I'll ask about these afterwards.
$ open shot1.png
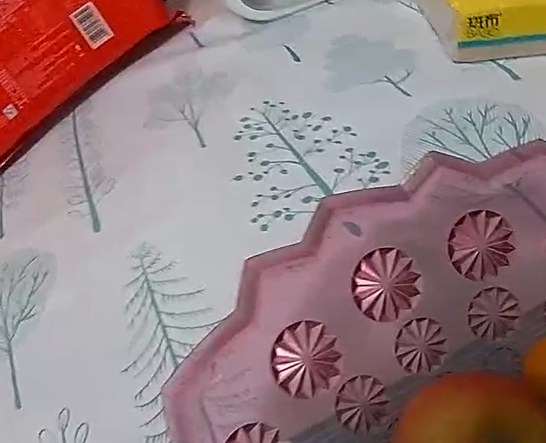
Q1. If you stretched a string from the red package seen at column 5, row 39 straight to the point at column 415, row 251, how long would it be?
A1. Approx. 38.0 cm.

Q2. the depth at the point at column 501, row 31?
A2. Approx. 29.8 cm.

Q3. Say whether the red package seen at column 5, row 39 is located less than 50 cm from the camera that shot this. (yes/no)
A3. Yes.

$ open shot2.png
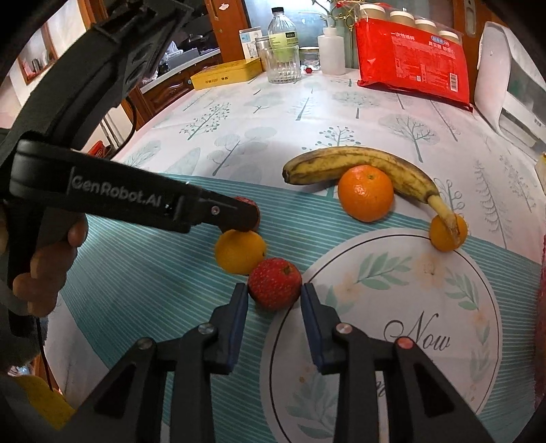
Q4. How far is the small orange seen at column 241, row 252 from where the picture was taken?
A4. Approx. 13.6 cm.

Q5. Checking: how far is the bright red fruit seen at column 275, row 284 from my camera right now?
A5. Approx. 11.3 cm.

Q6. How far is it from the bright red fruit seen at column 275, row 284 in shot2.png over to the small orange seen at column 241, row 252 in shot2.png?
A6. Approx. 3.6 cm.

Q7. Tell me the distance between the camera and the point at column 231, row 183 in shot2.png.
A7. Approx. 20.5 cm.

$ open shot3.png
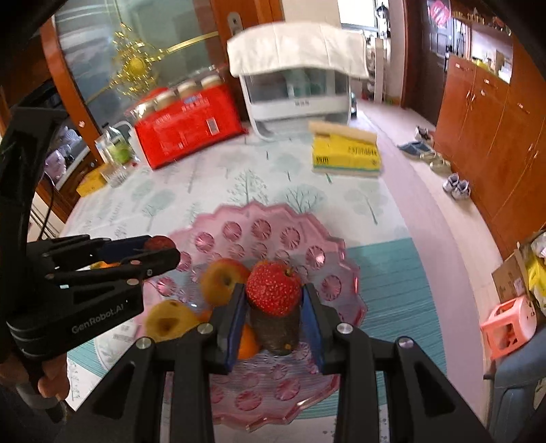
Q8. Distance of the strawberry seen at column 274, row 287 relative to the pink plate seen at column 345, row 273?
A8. Approx. 12.6 cm.

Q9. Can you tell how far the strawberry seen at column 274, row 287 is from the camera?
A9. Approx. 11.0 cm.

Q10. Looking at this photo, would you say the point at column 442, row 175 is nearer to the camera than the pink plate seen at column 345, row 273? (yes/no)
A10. No.

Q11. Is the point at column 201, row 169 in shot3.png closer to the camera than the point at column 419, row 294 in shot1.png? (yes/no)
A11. No.

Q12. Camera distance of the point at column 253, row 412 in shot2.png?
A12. Approx. 9.6 cm.

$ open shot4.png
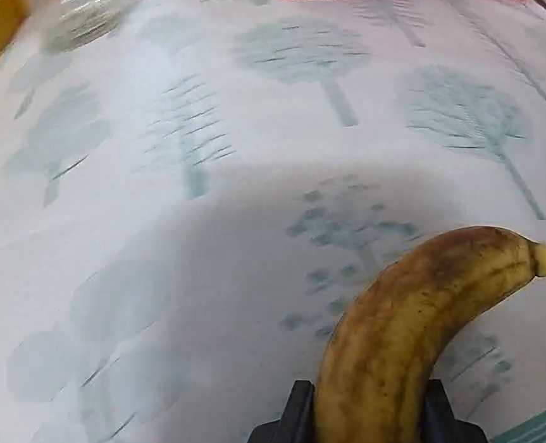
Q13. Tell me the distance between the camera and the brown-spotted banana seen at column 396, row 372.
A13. Approx. 9.2 cm.

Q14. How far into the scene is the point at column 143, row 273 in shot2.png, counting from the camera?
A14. Approx. 16.5 cm.

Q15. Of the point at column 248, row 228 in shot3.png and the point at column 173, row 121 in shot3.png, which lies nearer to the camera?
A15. The point at column 248, row 228 in shot3.png.

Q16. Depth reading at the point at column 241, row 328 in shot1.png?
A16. Approx. 17.0 cm.

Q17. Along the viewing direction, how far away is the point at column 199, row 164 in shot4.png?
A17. Approx. 18.0 cm.

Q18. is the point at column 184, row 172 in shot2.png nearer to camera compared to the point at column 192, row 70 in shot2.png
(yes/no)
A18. Yes.

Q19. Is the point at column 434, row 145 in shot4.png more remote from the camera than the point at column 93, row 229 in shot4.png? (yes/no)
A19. Yes.

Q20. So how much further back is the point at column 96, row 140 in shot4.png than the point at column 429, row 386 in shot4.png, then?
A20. Approx. 9.6 cm.

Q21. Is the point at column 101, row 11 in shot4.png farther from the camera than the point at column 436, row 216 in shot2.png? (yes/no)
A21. Yes.

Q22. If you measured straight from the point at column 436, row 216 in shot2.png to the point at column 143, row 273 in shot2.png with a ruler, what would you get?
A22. Approx. 25.5 cm.

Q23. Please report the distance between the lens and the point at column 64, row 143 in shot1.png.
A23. Approx. 40.2 cm.

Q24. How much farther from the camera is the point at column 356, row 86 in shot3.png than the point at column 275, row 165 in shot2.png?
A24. 207.2 cm.

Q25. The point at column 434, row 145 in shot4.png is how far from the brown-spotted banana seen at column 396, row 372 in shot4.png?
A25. Approx. 13.6 cm.

